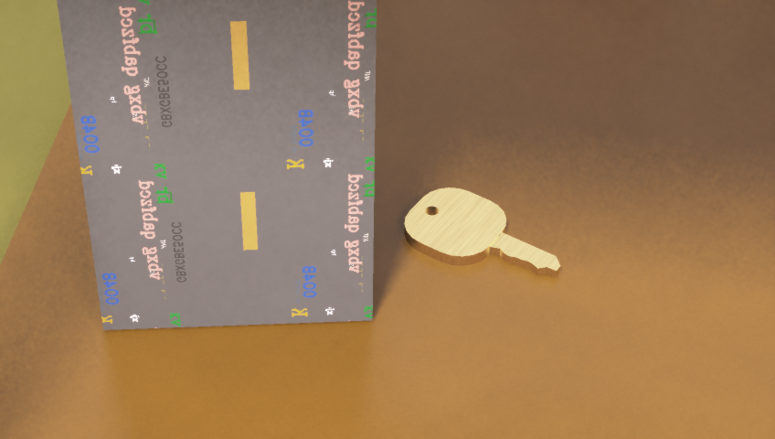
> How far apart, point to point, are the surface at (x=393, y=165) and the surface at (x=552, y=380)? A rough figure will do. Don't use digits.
Four inches.
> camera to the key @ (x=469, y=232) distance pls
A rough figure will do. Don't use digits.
Nineteen inches.
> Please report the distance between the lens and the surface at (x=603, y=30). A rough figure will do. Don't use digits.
Twenty-two inches.
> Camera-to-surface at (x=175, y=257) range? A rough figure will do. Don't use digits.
Seventeen inches.
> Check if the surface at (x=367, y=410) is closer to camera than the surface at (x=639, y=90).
Yes.
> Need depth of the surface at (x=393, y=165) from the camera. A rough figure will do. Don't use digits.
Twenty inches.
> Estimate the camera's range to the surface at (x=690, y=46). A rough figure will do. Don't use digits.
Twenty-two inches.
